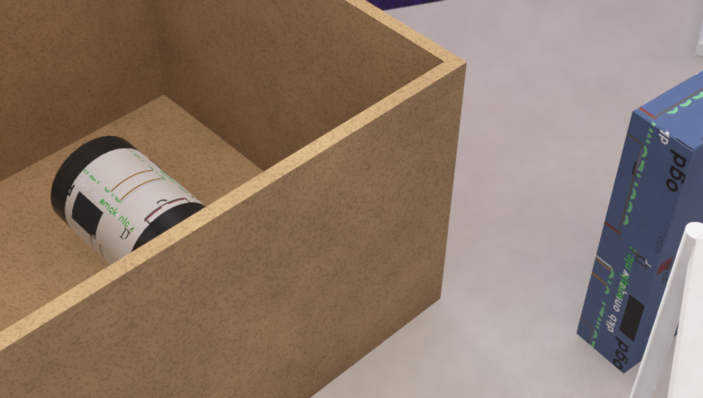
Between the point at (463, 279) and the point at (413, 106), the one lying at greater depth is the point at (463, 279).
The distance from the camera to the point at (341, 116) is 60.5 cm.
Between the point at (652, 31) and the point at (341, 116), the distance is 32.7 cm.
The point at (602, 237) appears at a camera distance of 56.2 cm.
